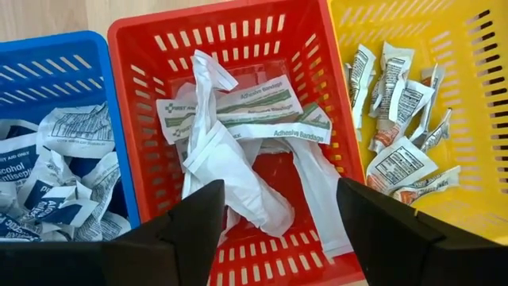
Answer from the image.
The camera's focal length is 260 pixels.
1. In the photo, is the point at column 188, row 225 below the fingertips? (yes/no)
Yes.
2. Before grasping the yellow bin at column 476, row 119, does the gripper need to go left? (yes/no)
no
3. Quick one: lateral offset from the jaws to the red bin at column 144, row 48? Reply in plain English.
Probably 73 millimeters to the left.
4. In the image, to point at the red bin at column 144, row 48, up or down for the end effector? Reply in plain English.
Camera frame says up.
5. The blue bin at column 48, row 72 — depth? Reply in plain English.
143 millimeters.
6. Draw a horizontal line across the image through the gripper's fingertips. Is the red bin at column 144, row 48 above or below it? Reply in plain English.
The red bin at column 144, row 48 appears above the gripper's fingertips in the image.
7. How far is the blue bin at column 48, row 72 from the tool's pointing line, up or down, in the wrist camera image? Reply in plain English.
Should be 44 millimeters up.
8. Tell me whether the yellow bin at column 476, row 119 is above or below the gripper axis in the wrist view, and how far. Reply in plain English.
It's 12 millimeters up.
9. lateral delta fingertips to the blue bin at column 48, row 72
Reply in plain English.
Close to 127 millimeters to the left.
